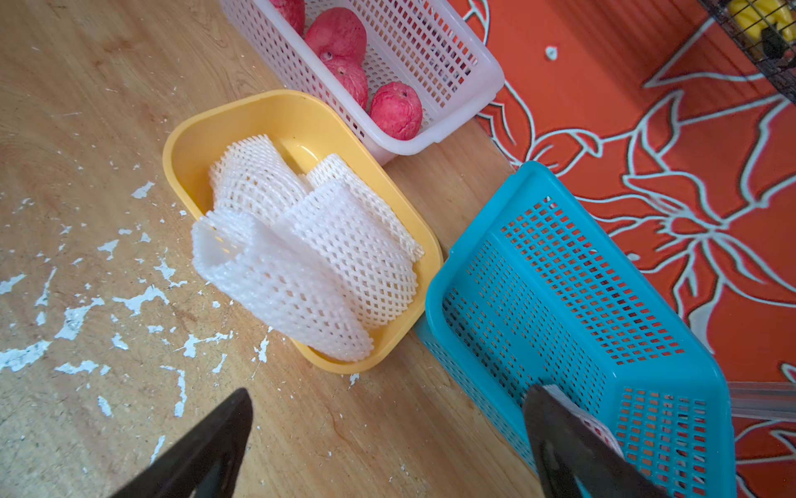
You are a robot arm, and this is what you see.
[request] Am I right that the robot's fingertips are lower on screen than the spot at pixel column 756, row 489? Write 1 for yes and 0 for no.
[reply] 0
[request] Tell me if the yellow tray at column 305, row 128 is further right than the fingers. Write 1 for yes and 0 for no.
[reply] 0
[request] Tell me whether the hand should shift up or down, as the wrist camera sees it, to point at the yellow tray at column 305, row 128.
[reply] up
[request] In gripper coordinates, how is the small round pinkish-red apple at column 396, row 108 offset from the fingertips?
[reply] right 0.5 cm; up 7.3 cm; forward 30.3 cm
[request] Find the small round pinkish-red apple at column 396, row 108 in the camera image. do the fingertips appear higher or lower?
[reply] lower
